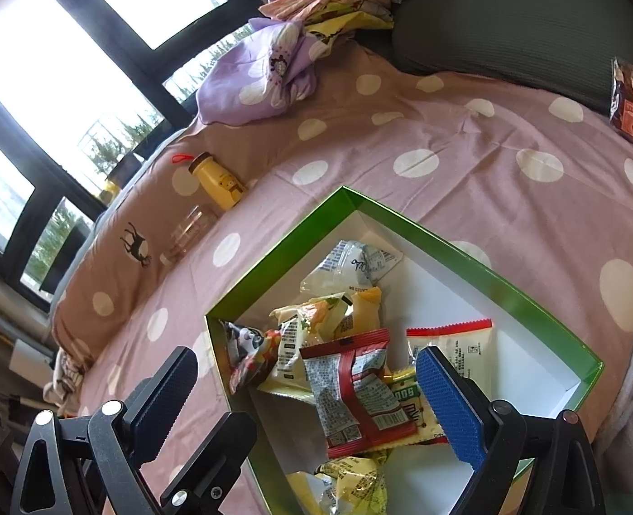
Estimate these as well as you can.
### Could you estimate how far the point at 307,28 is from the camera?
In camera coordinates, the point at 307,28 has a depth of 17.6 in.

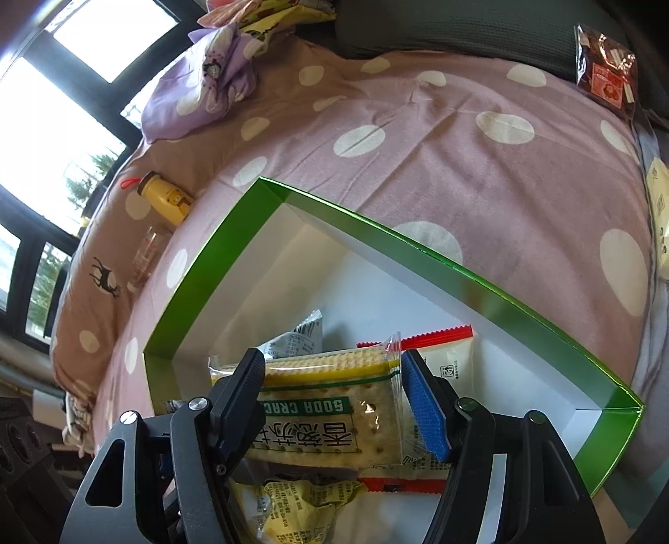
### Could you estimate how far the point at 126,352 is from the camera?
In camera coordinates, the point at 126,352 has a depth of 15.0 in.

